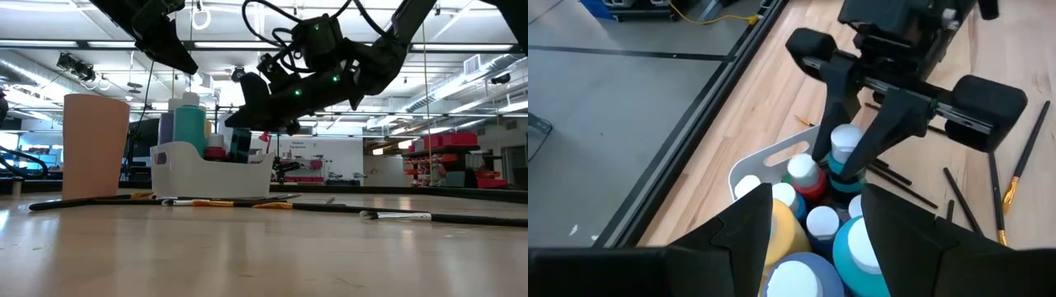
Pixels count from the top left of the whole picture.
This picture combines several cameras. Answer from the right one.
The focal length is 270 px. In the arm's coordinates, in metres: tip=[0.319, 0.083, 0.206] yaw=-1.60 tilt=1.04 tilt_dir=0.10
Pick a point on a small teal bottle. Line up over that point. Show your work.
Small teal bottle: pixel (846, 141)
Where the gripper would land: (837, 254)
Offset right in the picture: about 0.017 m
Offset up in the picture: about 0.084 m
Picture right, in the arm's axes = (cos(yaw), sin(yaw)) = (cos(-1.60), sin(-1.60)) = (-0.029, -1.000)
Picture up, in the arm's axes = (-sin(yaw), cos(yaw)) = (1.000, -0.029)
Move = offset right * picture right + offset up * picture up = 0.017 * (-0.029, -1.000) + 0.084 * (1.000, -0.029) = (0.084, -0.019) m
Goal = tip + move = (0.319, 0.083) + (0.084, -0.019) = (0.403, 0.064) m
Distance to move = sqrt(0.084^2 + (-0.019)^2) = 0.086 m
Already lined up (within 0.02 m)? 0.086 >= 0.02, so no
